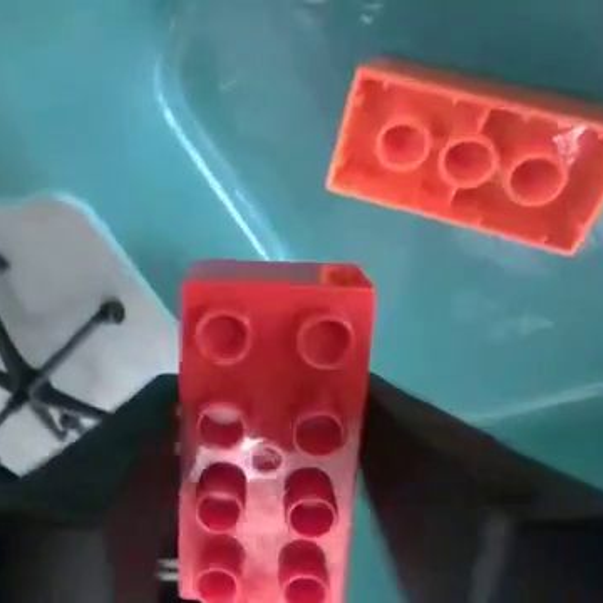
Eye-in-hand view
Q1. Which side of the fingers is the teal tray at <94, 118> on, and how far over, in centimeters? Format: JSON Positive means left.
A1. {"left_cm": 4.8}

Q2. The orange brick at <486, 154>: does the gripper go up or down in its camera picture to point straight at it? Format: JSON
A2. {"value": "up"}

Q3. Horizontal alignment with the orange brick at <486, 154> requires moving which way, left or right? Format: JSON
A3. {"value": "right"}

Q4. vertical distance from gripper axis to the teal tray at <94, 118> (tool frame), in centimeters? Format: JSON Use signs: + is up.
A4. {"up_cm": 5.0}

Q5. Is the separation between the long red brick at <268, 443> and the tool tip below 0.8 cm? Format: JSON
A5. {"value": false}

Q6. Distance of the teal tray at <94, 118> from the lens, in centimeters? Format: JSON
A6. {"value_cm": 16.2}

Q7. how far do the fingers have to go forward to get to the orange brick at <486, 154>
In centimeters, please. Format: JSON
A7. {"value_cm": 3.3}

